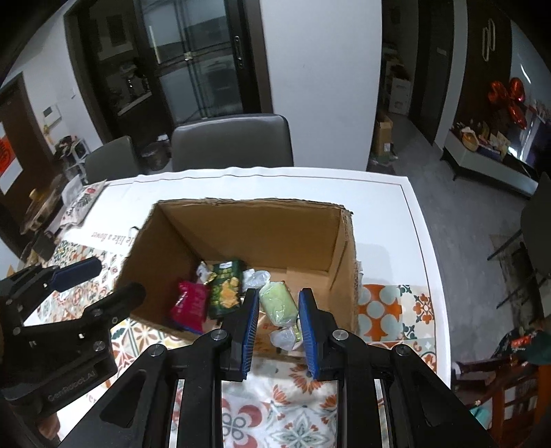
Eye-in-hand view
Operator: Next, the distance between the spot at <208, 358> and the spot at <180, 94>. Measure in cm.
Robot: About 158.8 cm
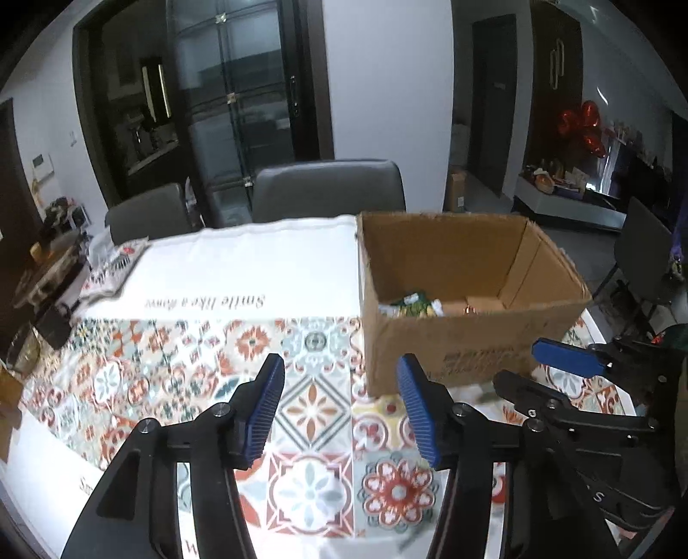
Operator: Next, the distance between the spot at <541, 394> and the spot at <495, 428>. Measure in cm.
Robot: About 6.8 cm
